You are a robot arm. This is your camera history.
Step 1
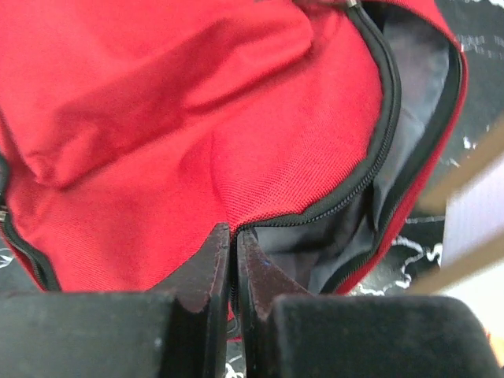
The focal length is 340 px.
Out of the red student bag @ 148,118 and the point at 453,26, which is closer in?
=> The red student bag @ 148,118.
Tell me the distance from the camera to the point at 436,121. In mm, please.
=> I'd say 207 millimetres.
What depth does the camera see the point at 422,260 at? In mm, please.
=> 278 millimetres.
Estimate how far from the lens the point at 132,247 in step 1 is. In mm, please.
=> 219 millimetres.
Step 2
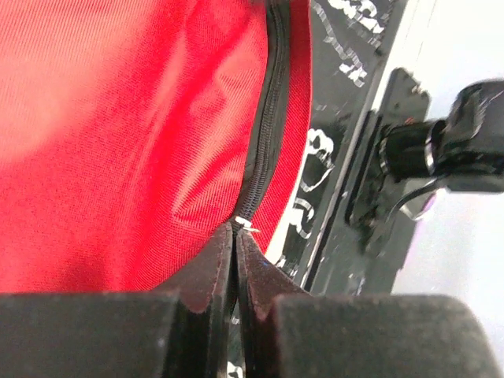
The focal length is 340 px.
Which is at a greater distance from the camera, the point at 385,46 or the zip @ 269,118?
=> The point at 385,46 is further away.
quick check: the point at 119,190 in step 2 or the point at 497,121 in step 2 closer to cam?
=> The point at 119,190 in step 2 sits closer.
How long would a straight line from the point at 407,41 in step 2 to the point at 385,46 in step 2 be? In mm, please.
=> Close to 43 millimetres.
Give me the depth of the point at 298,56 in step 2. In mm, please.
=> Its depth is about 179 millimetres.
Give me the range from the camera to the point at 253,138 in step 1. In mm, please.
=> Depth: 178 millimetres.
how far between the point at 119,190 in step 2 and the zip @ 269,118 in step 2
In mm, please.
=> approx 99 millimetres
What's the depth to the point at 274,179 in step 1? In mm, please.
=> Approximately 157 millimetres.
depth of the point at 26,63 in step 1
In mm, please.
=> Roughly 217 millimetres.
